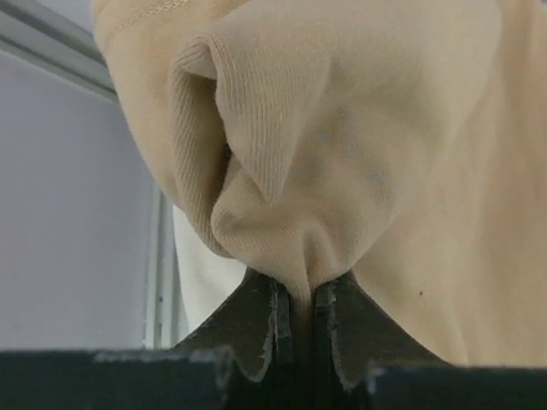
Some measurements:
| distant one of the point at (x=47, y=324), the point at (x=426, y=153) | point at (x=47, y=324) |
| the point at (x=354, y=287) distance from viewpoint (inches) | 4 |
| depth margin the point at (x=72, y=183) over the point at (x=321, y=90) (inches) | 13 |
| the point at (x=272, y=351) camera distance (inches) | 3 |
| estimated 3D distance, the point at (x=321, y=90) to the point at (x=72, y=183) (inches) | 15 |
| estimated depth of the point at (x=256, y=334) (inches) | 3 |
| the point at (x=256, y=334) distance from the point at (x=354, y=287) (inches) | 1 |
